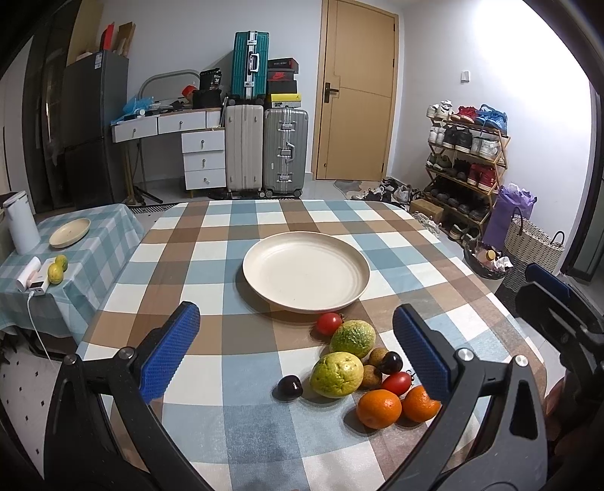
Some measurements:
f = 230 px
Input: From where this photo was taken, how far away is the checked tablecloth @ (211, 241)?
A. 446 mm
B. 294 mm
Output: A.
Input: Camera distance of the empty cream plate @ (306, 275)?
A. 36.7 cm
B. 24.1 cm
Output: A.
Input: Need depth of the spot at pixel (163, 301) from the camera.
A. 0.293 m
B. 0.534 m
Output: A.
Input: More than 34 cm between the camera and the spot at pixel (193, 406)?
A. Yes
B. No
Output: B.
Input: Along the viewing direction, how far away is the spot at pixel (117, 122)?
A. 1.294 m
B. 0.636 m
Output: A.
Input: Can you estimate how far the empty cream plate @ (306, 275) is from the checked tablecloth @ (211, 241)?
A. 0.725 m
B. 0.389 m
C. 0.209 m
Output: C.
